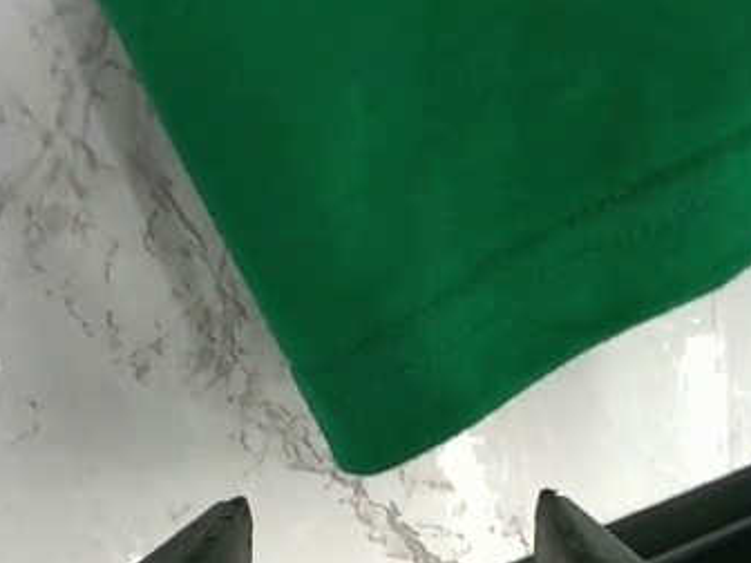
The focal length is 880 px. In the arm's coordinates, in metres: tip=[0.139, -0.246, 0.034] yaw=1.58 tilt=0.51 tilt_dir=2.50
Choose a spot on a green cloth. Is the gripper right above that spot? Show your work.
Green cloth: pixel (488, 119)
Where the gripper would land: (346, 447)
Offset right in the image ≈ 0.018 m
Offset up in the image ≈ 0.064 m
Image right, in the arm's axes = (cos(yaw), sin(yaw)) = (cos(1.58), sin(1.58)) = (-0.009, 1.000)
Image up, in the arm's axes = (-sin(yaw), cos(yaw)) = (-1.000, -0.009)
Move = offset right × image right + offset up × image up = 0.018 × (-0.009, 1.000) + 0.064 × (-1.000, -0.009) = (-0.064, 0.017) m
Target = tip + move = (0.139, -0.246) + (-0.064, 0.017) = (0.075, -0.229) m
Distance to move = √((-0.064)² + 0.017²) = 0.066 m
Lined up (within 0.02 m)? 0.066 ≥ 0.02, so no
